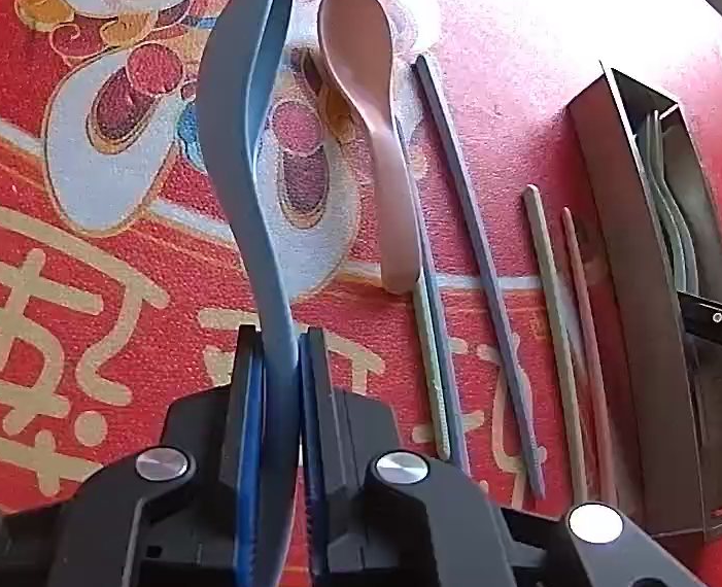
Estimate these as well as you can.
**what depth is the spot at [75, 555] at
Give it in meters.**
About 0.064 m.

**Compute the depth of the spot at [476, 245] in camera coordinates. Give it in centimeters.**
About 29.1 cm.

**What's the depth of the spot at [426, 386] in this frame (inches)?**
About 10.0 in.

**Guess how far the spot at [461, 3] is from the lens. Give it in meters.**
About 0.365 m.

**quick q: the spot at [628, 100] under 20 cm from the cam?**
No.

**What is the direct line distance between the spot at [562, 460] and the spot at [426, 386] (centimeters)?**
About 8.5 cm.

